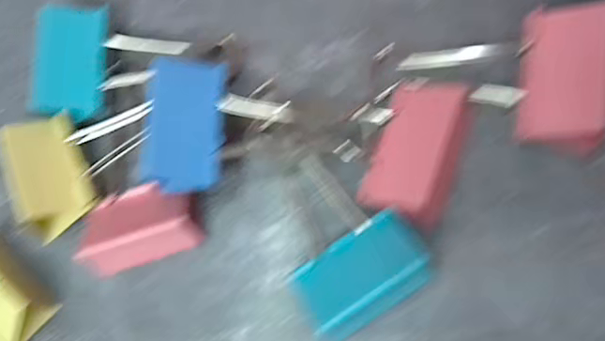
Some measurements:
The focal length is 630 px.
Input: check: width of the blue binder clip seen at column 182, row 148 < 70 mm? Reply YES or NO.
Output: YES
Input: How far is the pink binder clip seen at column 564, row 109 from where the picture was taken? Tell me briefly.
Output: Maybe 250 mm.
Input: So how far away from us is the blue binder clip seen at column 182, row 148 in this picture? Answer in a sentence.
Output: The blue binder clip seen at column 182, row 148 sits about 275 mm away.
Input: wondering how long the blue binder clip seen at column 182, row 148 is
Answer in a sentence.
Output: It measures roughly 56 mm.
